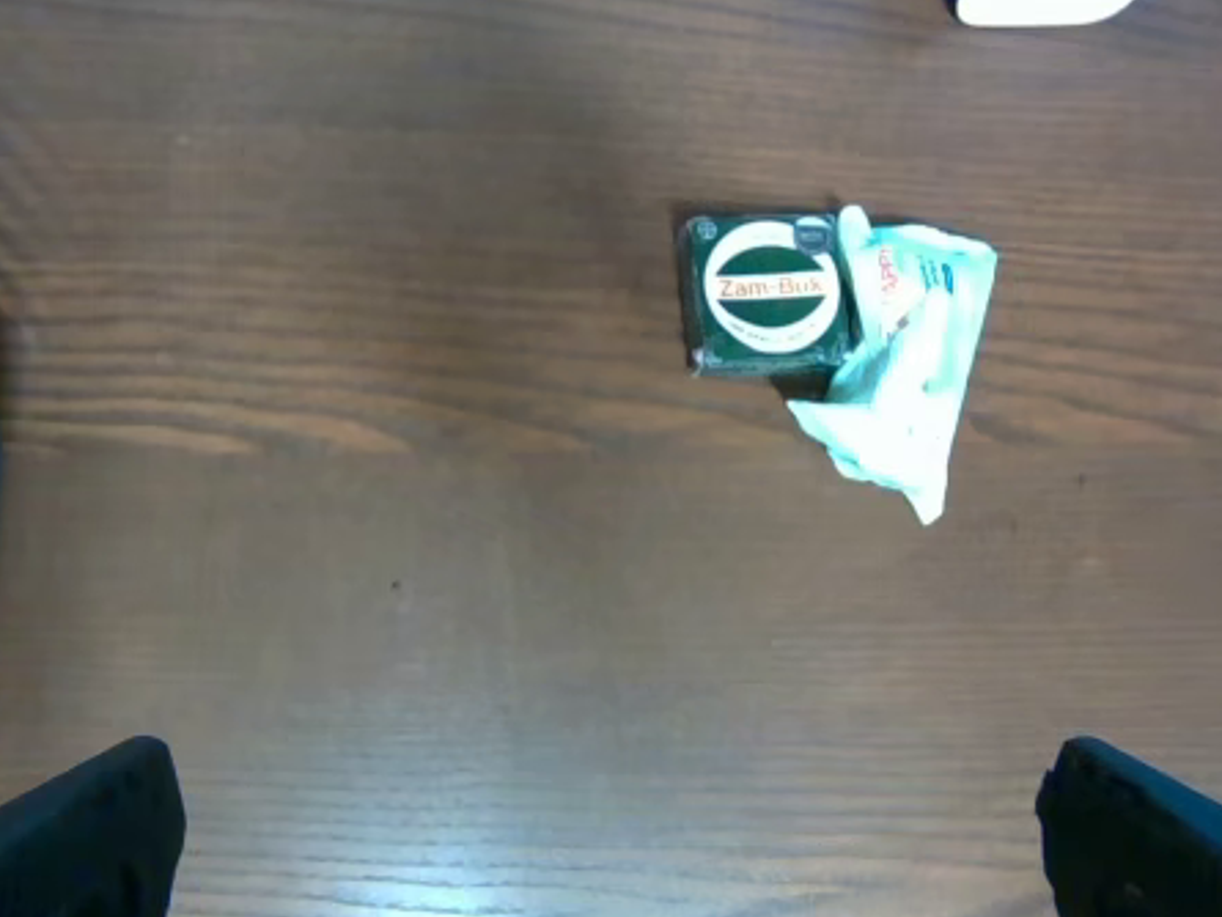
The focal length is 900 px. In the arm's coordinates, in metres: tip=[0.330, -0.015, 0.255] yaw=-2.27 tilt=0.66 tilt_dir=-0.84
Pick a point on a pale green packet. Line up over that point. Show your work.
Pale green packet: pixel (885, 421)
Spot straight below the gripper: (525, 689)
Gap right in the image ≈ 0.135 m
Gap up in the image ≈ 0.104 m
Image right, in the arm's axes = (cos(yaw), sin(yaw)) = (cos(-2.27), sin(-2.27)) = (-0.644, -0.765)
Image up, in the arm's axes = (-sin(yaw), cos(yaw)) = (0.765, -0.644)
Move = gap right × image right + gap up × image up = 0.135 × (-0.644, -0.765) + 0.104 × (0.765, -0.644) = (-0.007, -0.170) m
Target = tip + move = (0.330, -0.015) + (-0.007, -0.170) = (0.323, -0.185) m
Distance to move = √((-0.007)² + (-0.170)²) = 0.170 m
Already lined up (within 0.02 m)? 0.170 ≥ 0.02, so no
